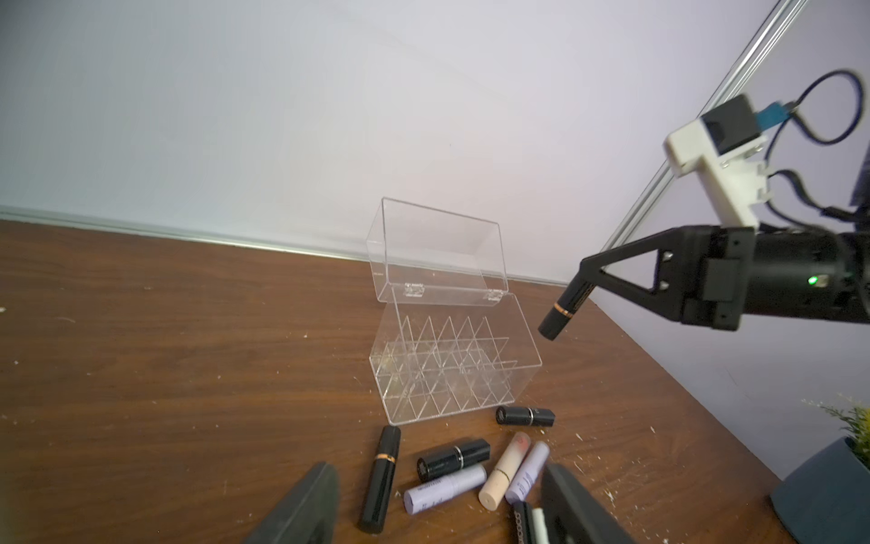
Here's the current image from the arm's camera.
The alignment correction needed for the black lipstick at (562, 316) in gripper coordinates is 12.1 centimetres to the right and 6.0 centimetres down.
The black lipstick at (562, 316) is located 23.2 centimetres from the end effector's fingertips.
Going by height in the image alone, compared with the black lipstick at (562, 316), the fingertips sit lower.
